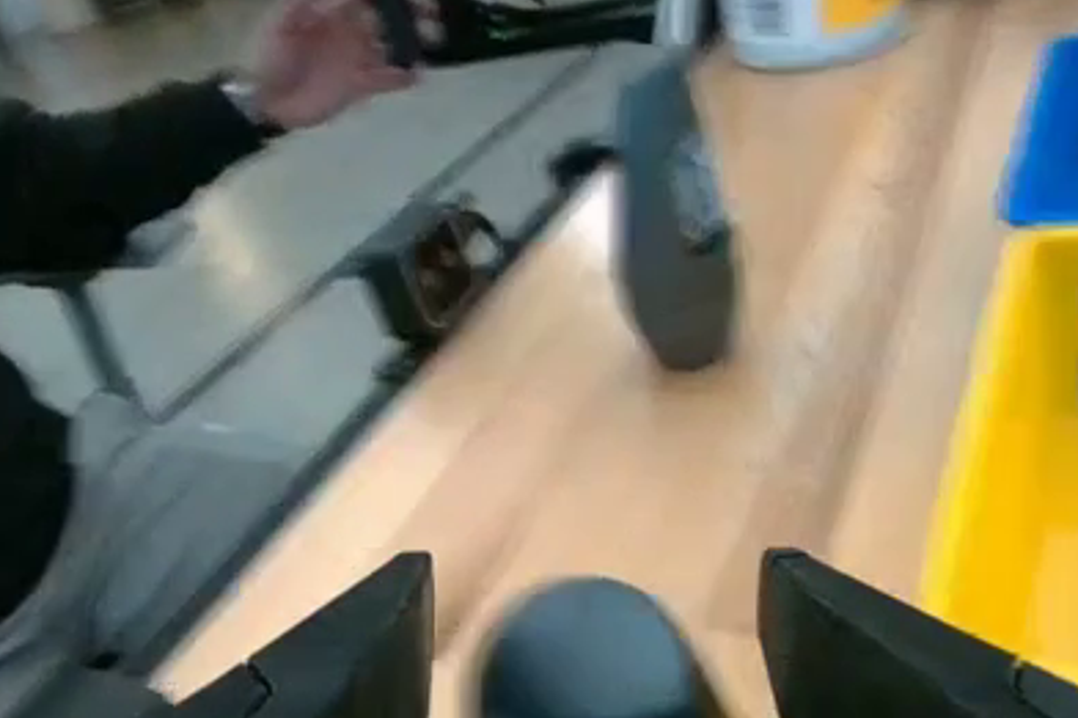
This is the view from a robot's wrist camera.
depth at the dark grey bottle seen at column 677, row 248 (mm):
295
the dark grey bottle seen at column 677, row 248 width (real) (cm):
3.4
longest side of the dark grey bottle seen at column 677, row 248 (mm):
103
